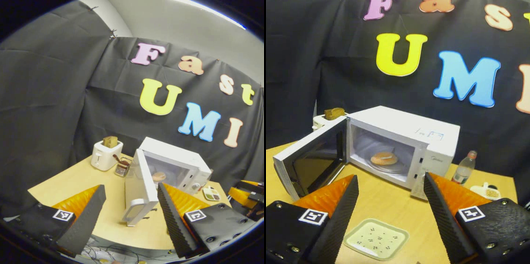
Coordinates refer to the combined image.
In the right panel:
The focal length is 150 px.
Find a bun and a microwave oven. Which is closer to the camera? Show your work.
Bun: pixel (384, 158), depth ~ 56.2 cm
Microwave oven: pixel (411, 141), depth ~ 44.0 cm
Compare the depths: 44.0 < 56.2
Closer to the camera: microwave oven
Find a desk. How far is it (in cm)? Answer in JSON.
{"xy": [387, 199], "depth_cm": 44.0}
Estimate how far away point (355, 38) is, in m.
0.996
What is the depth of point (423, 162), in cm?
40.5
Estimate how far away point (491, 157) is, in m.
0.663
